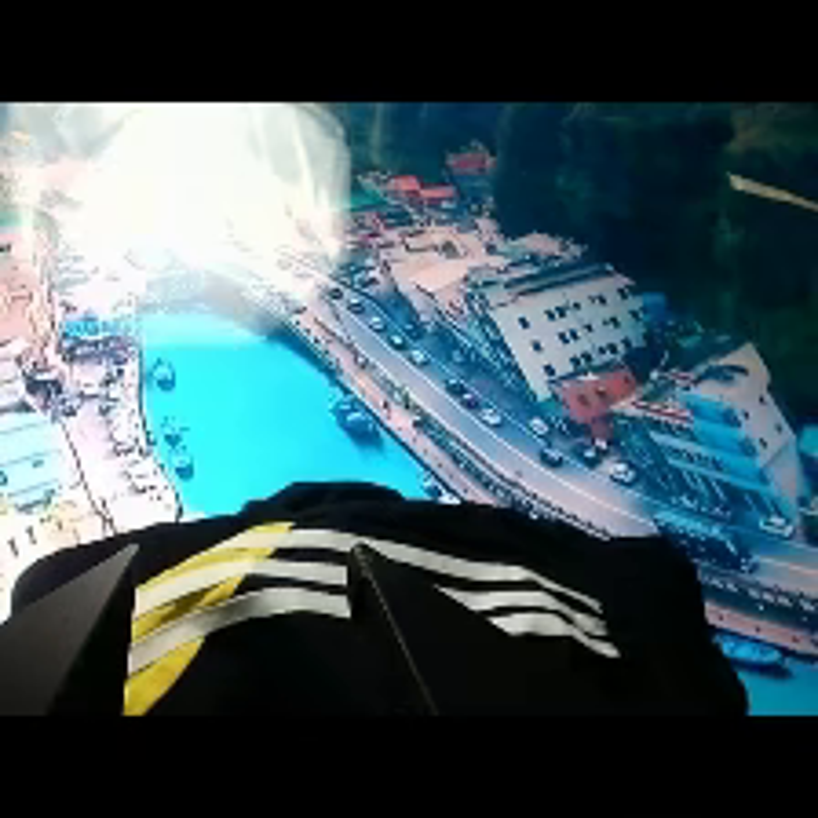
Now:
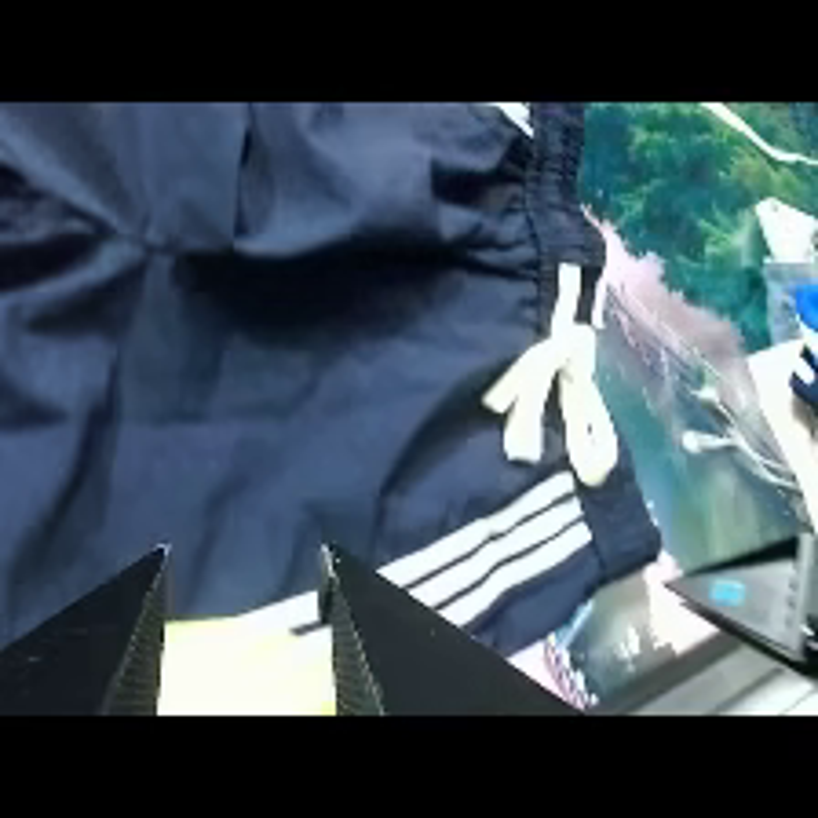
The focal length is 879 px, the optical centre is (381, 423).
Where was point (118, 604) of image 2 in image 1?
on the gripper
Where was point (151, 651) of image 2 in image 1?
on the gripper
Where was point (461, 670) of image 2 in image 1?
on the gripper
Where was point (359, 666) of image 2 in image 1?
on the gripper
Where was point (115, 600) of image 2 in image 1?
on the gripper
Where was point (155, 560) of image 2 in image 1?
on the gripper
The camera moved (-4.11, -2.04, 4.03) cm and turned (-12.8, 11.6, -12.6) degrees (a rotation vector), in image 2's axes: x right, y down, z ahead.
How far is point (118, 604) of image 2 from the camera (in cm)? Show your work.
Match in image 1: it moves with the camera, so can't triangulate
Depth by eye ≈ 13.1 cm
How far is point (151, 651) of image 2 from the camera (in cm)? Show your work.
Match in image 1: it moves with the camera, so can't triangulate
Depth by eye ≈ 14.3 cm
